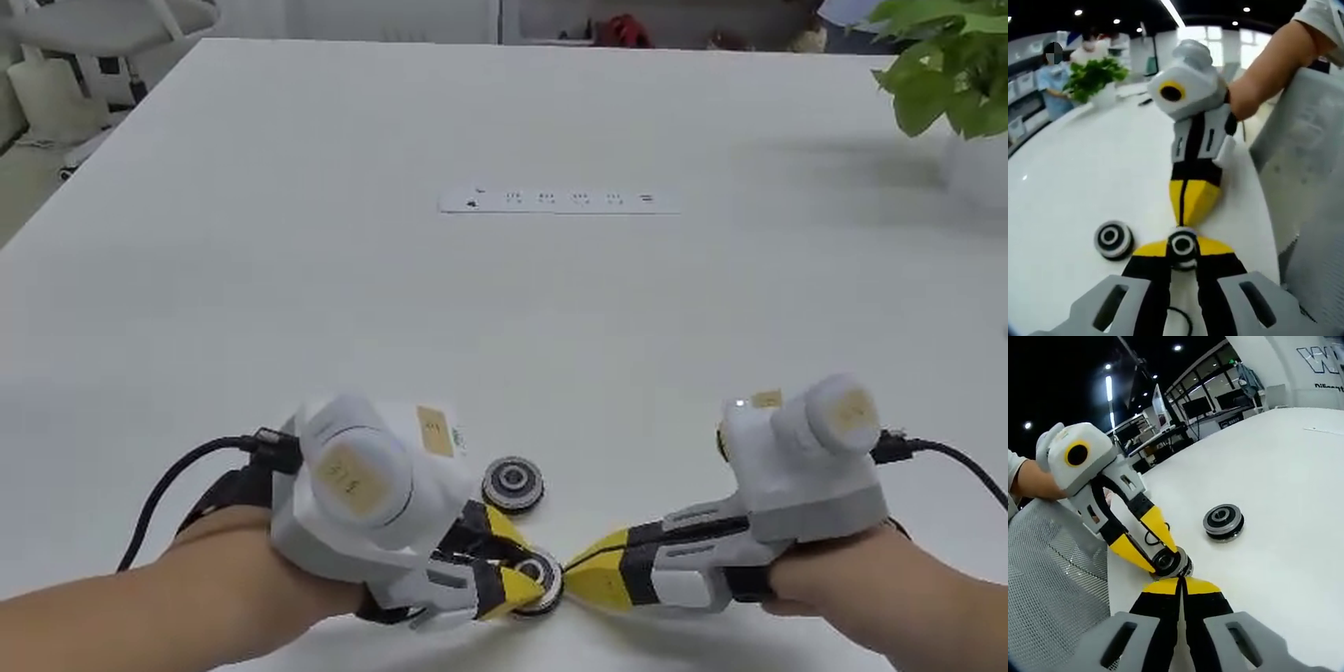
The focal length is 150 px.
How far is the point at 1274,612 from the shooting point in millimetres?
64

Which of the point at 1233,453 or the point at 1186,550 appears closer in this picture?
the point at 1186,550

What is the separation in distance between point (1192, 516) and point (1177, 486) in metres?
0.125

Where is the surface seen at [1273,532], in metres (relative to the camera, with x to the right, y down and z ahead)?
(0.093, 0.027, 0.119)

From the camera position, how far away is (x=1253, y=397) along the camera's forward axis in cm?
168.3

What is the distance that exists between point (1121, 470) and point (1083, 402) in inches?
157.21

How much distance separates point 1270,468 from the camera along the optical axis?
7.99 inches

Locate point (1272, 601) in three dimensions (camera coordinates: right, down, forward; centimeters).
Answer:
(6.9, 6.9, 7.2)

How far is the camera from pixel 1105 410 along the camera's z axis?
10.935ft

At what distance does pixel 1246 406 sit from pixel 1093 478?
2529 millimetres

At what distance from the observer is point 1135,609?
5.9 cm

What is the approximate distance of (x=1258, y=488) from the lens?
0.181 metres

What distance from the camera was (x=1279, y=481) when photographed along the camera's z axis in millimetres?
167

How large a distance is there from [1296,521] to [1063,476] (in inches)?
9.51

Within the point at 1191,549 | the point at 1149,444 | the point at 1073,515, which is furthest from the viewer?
the point at 1149,444

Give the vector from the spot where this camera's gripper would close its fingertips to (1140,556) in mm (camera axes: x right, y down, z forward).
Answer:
(-39, -17, 4)

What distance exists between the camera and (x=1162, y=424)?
769 mm

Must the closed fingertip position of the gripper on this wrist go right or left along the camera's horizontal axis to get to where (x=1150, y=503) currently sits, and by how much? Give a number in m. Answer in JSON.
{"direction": "left", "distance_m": 0.030}

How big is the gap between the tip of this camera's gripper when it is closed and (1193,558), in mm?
27

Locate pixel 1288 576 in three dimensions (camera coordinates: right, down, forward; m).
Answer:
(0.086, 0.055, 0.079)

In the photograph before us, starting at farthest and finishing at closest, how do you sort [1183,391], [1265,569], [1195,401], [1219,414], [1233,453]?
[1183,391] → [1195,401] → [1219,414] → [1233,453] → [1265,569]

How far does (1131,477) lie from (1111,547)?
0.251 ft

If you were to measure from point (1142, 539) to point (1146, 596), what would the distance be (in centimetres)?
15.0

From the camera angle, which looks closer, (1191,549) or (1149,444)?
(1191,549)

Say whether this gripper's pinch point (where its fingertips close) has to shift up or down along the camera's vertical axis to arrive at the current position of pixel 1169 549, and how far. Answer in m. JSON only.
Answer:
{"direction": "up", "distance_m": 0.021}

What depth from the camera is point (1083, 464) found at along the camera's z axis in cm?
13.1

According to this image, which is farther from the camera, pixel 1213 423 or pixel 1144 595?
pixel 1213 423
